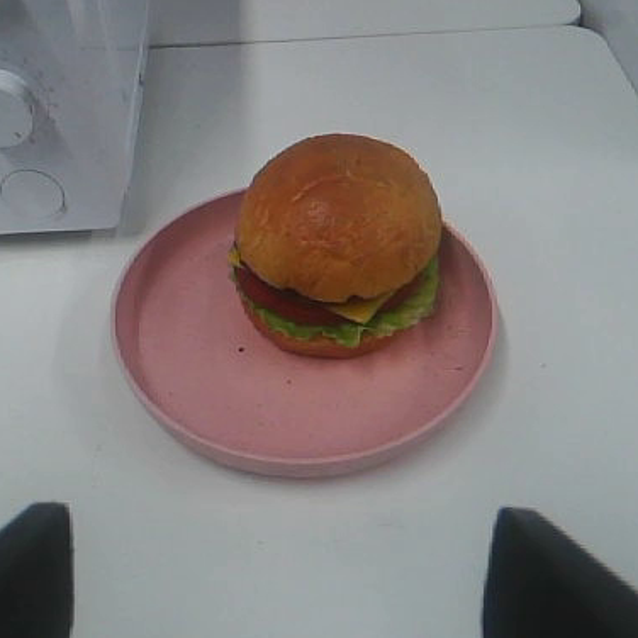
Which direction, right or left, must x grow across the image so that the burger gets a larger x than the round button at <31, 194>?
right

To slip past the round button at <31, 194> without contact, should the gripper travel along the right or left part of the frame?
right

